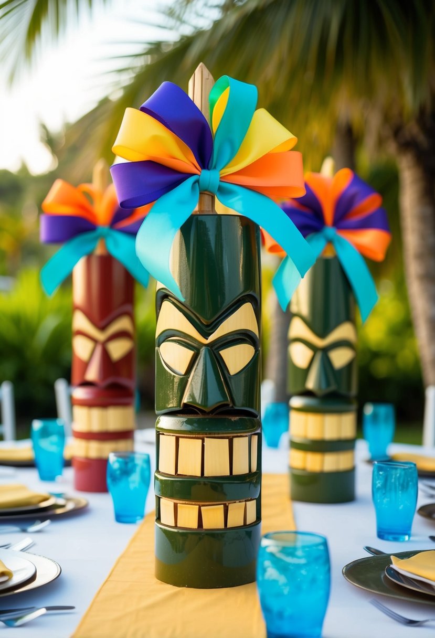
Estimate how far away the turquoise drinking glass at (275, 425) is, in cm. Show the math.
Edge pixels: (275, 402), (275, 448)
True span: about 15.9 cm
Span in pixels = 448 - 402 = 46 px
Focal length: about 670 px
Depth = focal length * true span / span in pixels = 670 * 15.9 / 46 = 231.6 cm
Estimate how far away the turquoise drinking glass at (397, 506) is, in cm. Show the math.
Edge pixels: (394, 461), (394, 541)
True span: about 14.5 cm
Span in pixels = 541 - 461 = 80 px
Depth = focal length * true span / span in pixels = 670 * 14.5 / 80 = 121.4 cm
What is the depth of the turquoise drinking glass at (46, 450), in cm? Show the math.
Edge pixels: (47, 419), (50, 481)
True span: about 15.9 cm
Span in pixels = sqrt((50 - 47)^2 + (481 - 419)^2) = 62 px
Depth = focal length * true span / span in pixels = 670 * 15.9 / 62 = 171.8 cm
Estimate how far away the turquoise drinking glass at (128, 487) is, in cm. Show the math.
Edge pixels: (128, 452), (128, 523)
True span: about 14.5 cm
Span in pixels = 523 - 452 = 71 px
Depth = focal length * true span / span in pixels = 670 * 14.5 / 71 = 136.8 cm
